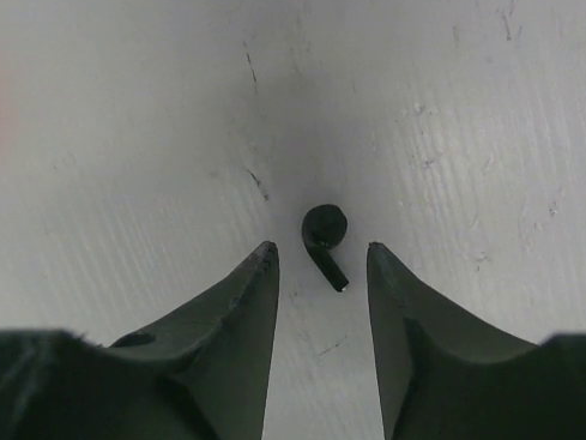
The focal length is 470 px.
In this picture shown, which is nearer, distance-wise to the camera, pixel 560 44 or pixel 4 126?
pixel 560 44

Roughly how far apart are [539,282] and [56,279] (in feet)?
0.601

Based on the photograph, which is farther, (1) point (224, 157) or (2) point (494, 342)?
(1) point (224, 157)

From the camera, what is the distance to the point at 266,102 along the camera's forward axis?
0.534 ft

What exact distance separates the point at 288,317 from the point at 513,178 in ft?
0.320

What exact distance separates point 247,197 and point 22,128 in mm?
85

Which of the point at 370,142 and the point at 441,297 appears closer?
the point at 441,297

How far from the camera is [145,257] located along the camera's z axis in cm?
18.1

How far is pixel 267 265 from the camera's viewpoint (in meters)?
0.125

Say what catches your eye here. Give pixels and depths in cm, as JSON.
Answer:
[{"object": "black earbud", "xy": [324, 234], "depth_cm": 16.6}]

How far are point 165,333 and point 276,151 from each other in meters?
0.098

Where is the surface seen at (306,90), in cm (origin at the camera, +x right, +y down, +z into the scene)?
(0.5, -4.5, 16.1)

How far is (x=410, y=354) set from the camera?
0.072 metres

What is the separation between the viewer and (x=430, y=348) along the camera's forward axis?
0.226ft

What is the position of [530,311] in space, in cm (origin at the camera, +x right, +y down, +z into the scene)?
(8.9, 3.4, 17.0)

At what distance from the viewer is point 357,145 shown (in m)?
0.163

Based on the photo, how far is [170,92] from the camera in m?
0.166

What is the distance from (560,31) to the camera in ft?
0.484
